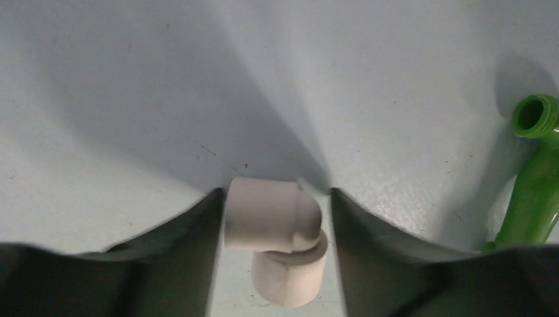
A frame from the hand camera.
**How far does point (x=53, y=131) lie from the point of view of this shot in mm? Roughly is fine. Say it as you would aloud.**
One hundred thirty-four millimetres.

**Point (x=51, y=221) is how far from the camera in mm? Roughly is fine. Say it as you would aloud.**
One hundred fifty-six millimetres.

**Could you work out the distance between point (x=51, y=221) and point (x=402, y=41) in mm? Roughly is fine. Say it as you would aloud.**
Two hundred three millimetres.

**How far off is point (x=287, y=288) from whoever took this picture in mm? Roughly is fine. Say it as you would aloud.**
One hundred thirty-two millimetres.

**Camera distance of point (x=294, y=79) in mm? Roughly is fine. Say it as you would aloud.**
One hundred twenty-seven millimetres.

